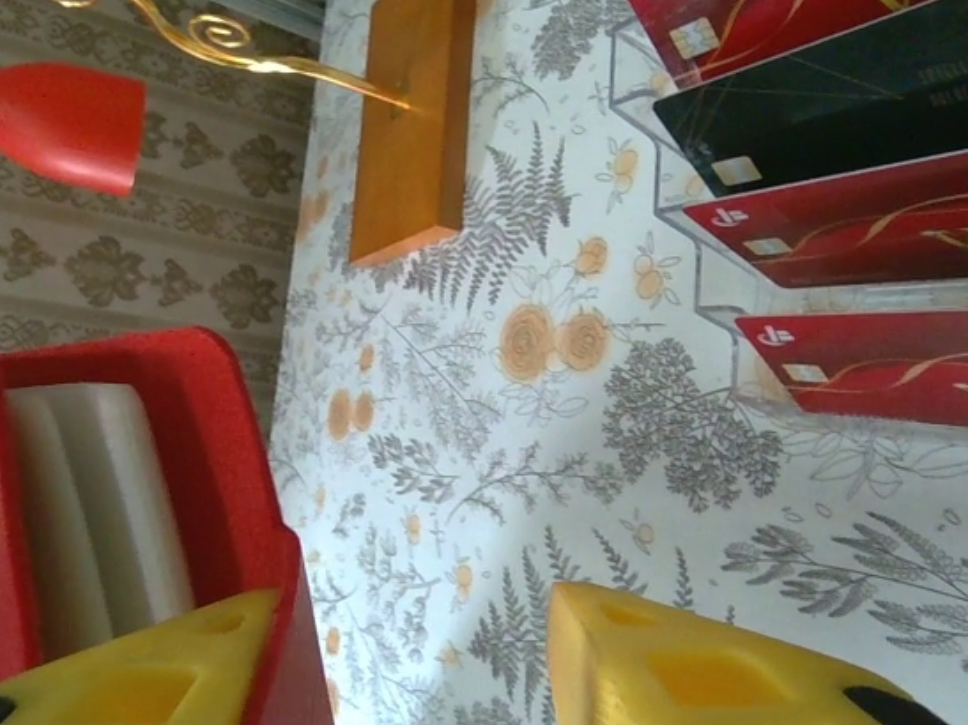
What's the horizontal offset of the credit cards seen at (836, 214) from the tool tip in this view? Answer in metres. Answer in a sentence. The left/right displacement of the credit cards seen at (836, 214) relative to the tool tip is 0.101 metres to the right.
up or down in the cam view to aim at the credit cards seen at (836, 214)
Answer in a sentence. In the camera picture, the vertical way to aim at the credit cards seen at (836, 214) is up.
The credit cards seen at (836, 214) is how far from the camera? Answer in metres. Answer in a sentence. The credit cards seen at (836, 214) has a depth from the camera of 0.165 metres.
